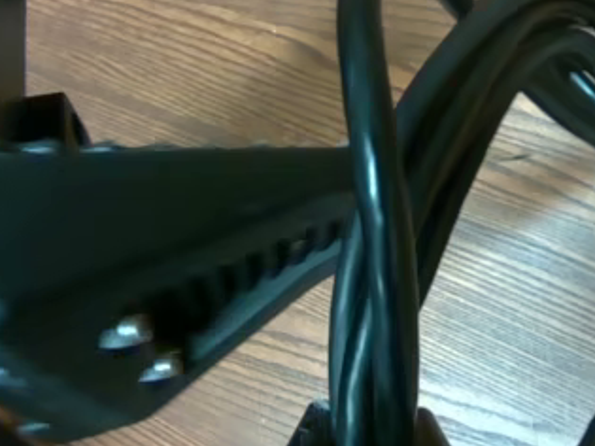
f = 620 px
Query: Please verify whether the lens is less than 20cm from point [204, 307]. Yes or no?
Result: Yes
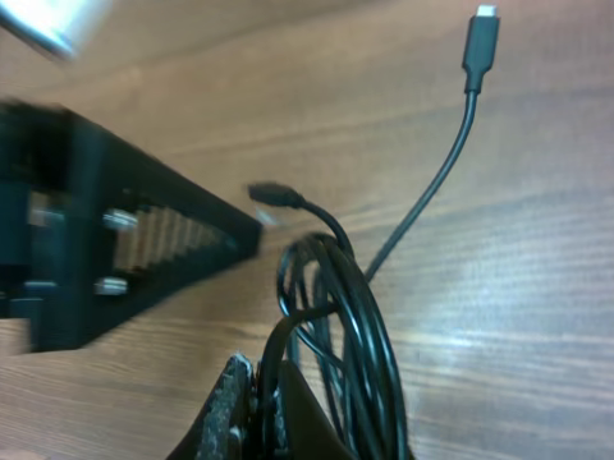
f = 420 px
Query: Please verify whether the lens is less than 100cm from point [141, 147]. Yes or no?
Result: Yes
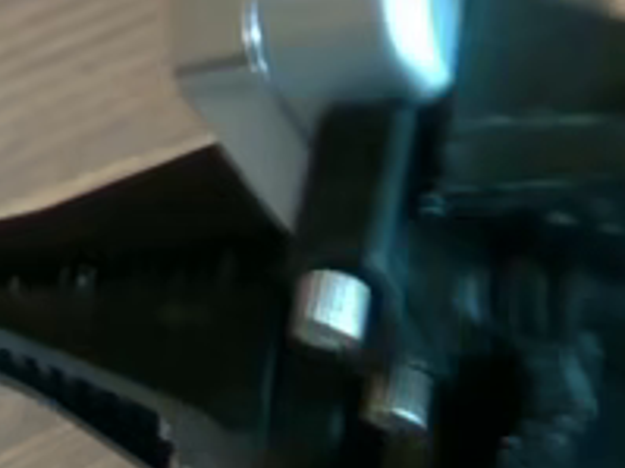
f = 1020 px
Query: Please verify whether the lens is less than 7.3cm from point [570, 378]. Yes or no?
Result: No
